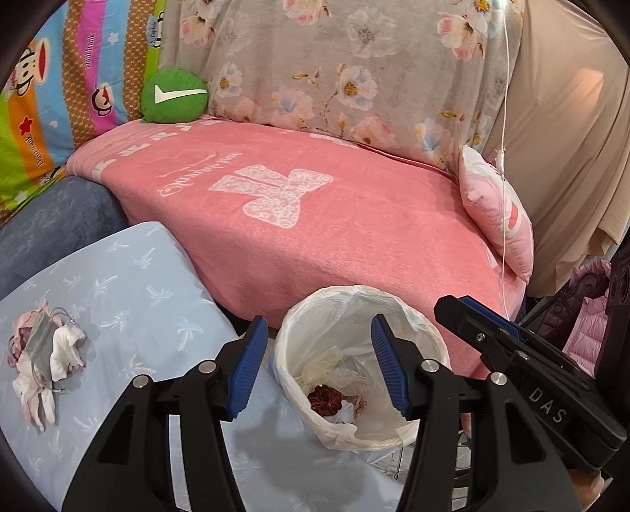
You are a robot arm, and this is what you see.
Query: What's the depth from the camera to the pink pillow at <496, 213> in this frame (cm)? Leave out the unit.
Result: 50.0
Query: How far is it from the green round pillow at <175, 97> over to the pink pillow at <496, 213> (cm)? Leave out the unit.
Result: 131.0
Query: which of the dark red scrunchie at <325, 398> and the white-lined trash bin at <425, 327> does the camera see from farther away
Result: dark red scrunchie
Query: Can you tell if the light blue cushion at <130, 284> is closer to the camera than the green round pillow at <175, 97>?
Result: yes
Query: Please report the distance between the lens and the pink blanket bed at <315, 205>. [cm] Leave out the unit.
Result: 49.0
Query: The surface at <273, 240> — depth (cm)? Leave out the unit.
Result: 39.3
